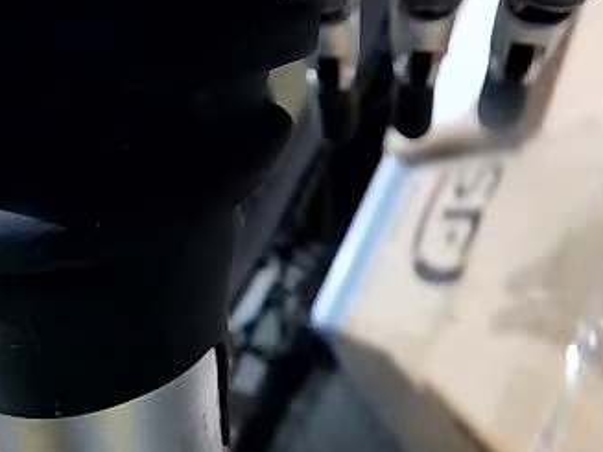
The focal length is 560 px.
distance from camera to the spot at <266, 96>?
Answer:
72 millimeters
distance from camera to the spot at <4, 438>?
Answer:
88 millimeters
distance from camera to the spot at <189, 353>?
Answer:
87 millimeters
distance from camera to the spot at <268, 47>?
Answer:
63 millimeters
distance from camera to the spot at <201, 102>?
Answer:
62 millimeters
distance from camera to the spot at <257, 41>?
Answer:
62 millimeters
